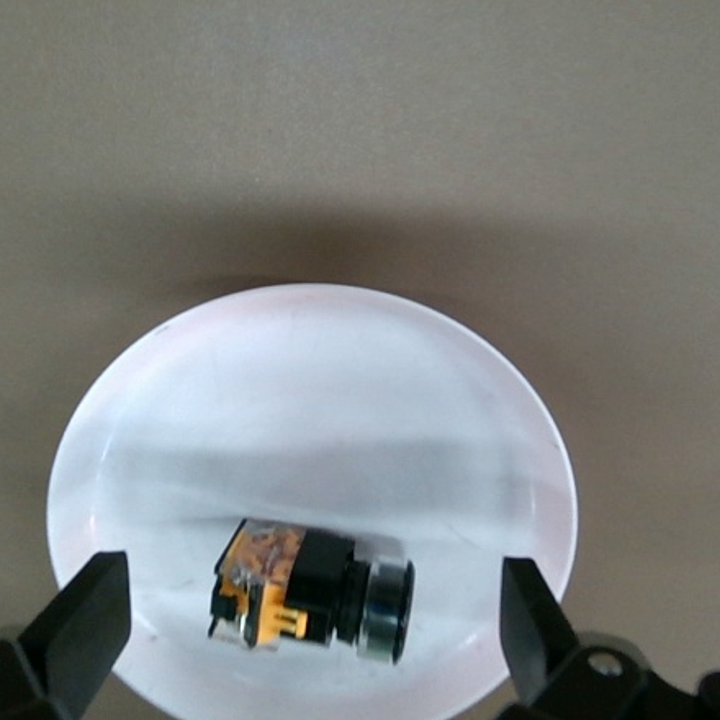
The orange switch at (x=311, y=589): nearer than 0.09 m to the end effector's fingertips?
Yes
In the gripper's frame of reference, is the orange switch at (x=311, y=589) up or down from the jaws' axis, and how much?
Down: 0.027 m
